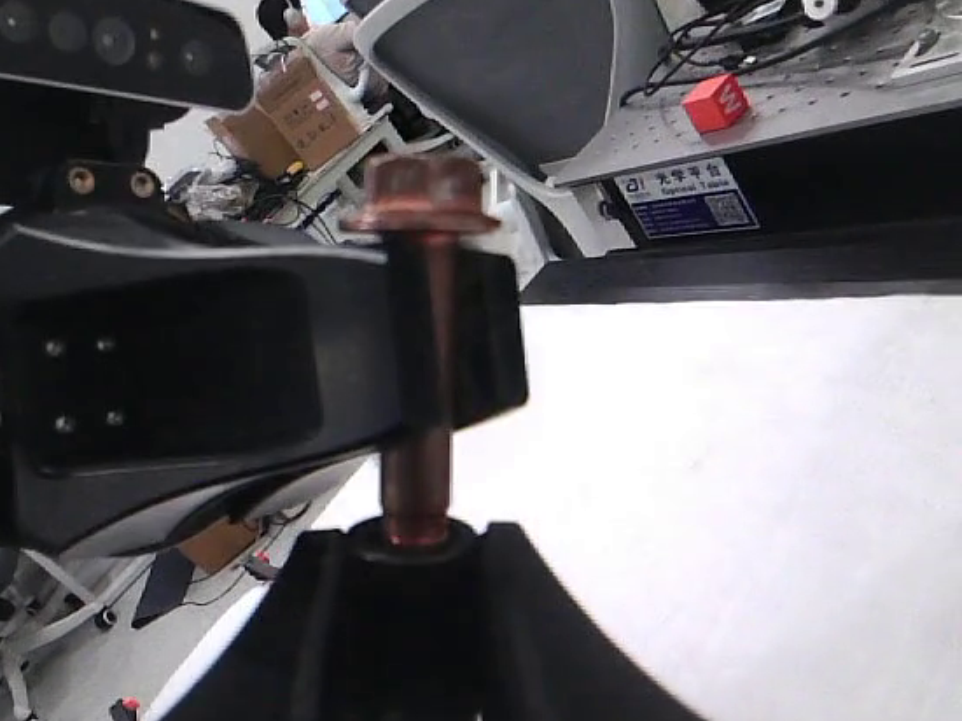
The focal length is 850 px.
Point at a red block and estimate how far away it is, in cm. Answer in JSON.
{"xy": [712, 102], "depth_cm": 65.3}
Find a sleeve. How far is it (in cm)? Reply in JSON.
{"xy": [406, 681], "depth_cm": 10.6}
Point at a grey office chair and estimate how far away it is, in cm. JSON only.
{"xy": [508, 58], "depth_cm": 119.2}
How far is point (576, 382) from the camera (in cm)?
61.9
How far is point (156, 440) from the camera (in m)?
0.13
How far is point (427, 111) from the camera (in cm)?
131.6
